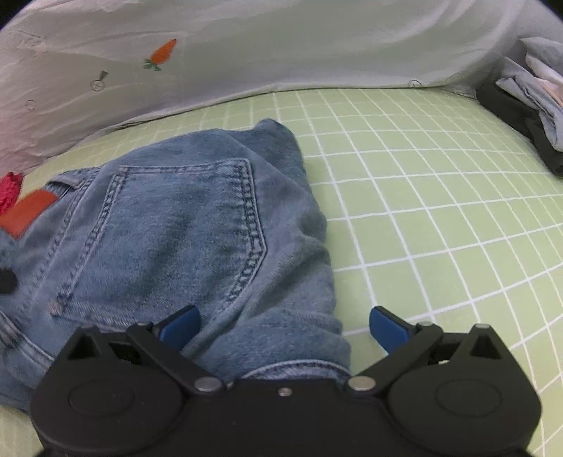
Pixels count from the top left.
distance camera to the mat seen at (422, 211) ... 21.1 centimetres.
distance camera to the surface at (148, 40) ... 27.5 centimetres.
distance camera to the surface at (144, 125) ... 38.3 centimetres.
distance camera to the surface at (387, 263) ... 18.3 centimetres.
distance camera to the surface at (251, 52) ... 33.3 centimetres.
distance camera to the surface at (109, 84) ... 31.8 centimetres.
